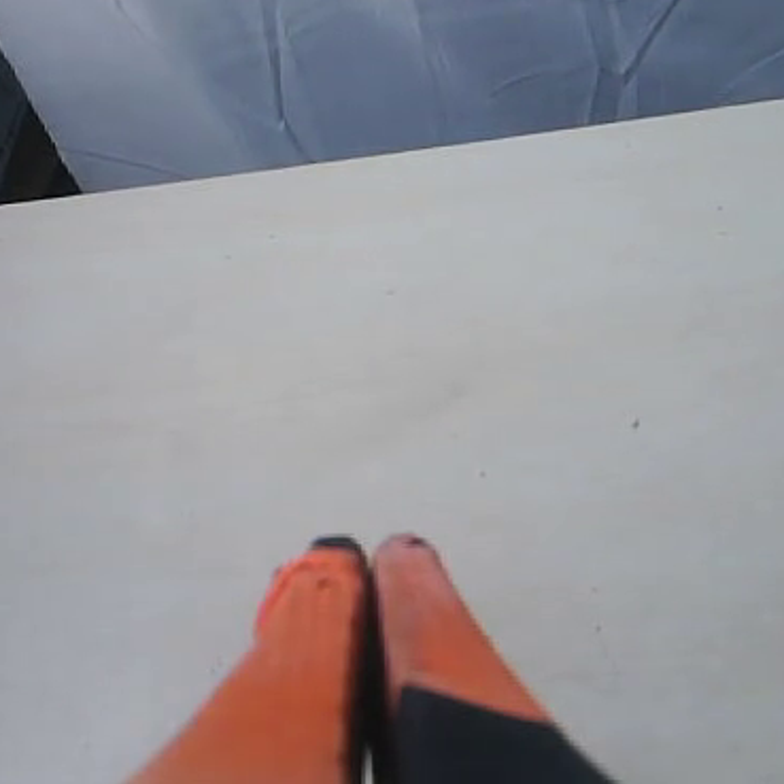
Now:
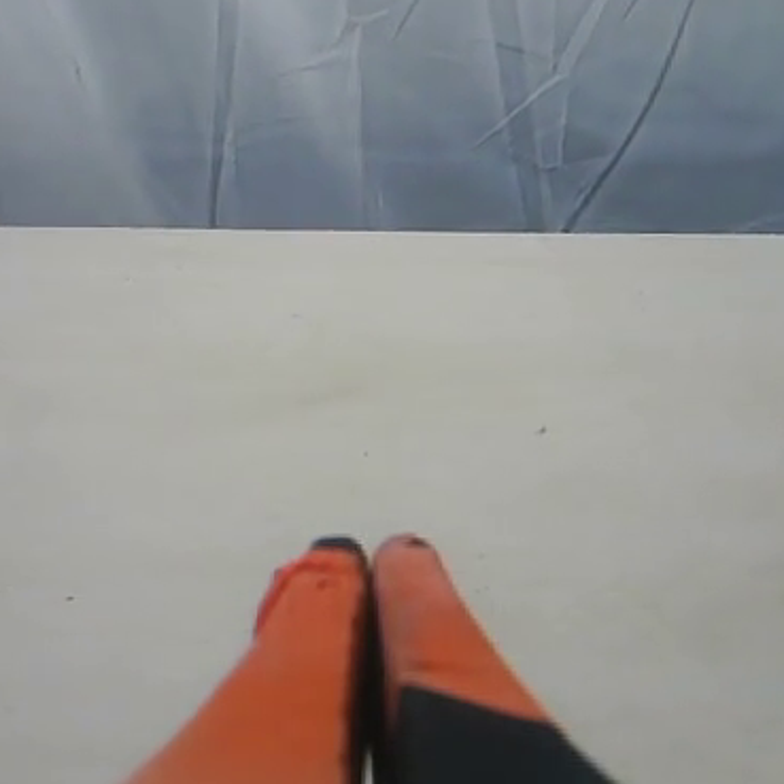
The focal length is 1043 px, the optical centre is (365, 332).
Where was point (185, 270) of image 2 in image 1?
[277, 239]
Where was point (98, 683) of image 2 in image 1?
hidden
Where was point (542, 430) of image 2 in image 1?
[636, 425]
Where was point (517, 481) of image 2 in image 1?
[618, 494]
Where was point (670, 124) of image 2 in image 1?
out of view
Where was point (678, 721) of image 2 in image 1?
[767, 754]
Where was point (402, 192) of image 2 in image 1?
[465, 48]
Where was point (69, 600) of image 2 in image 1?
hidden
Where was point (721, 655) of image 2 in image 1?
out of view
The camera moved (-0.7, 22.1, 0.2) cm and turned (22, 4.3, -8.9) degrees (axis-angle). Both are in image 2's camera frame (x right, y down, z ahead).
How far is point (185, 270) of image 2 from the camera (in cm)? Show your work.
Match in image 1: (277, 239)
Lens distortion: small
With the camera's turn undone = (277, 239) rotated by (-22, -4.3, 8.9) degrees = (176, 629)
Parallax in y = 629 - 270 = 359 px
Pixels from centre = 629 - 332 = 297 px
Depth = (focal length * move down - pixels from centre * move ahead) / parallax = (1043 * 22.1 - 297 * 0.2) / 359 = (23050.3 - 59.4) / 359 = 22990.9 / 359 = 64.0 cm
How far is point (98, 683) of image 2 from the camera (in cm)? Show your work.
Match in image 1: hidden, so can't triangulate
Depth by eye ~ 35.8 cm
